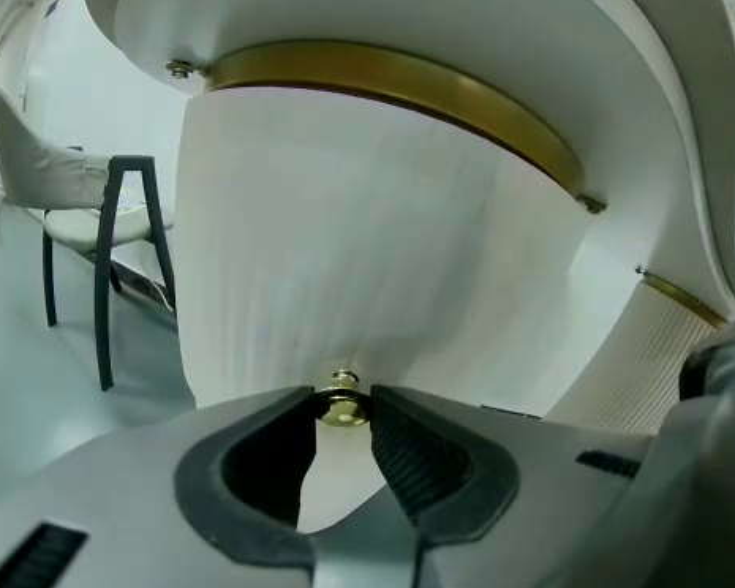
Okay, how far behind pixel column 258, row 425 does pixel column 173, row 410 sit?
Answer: Depth difference is 45.8 centimeters.
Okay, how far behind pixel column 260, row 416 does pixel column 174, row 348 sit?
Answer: Depth difference is 62.7 centimeters.
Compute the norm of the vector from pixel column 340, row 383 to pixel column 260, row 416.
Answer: 4.4 centimeters or so.
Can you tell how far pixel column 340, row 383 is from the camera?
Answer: 11.4 centimeters or so.
